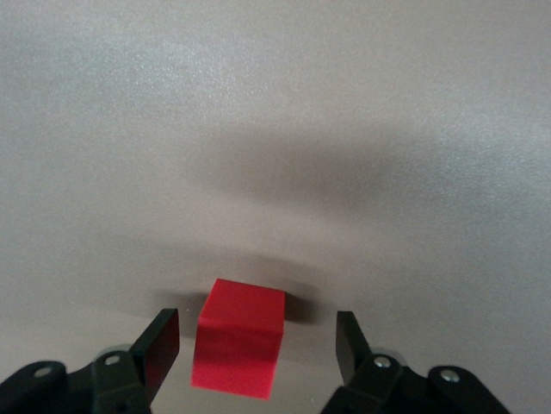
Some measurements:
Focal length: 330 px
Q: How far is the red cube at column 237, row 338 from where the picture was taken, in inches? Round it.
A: 5
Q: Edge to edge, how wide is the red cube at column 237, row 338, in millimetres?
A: 34
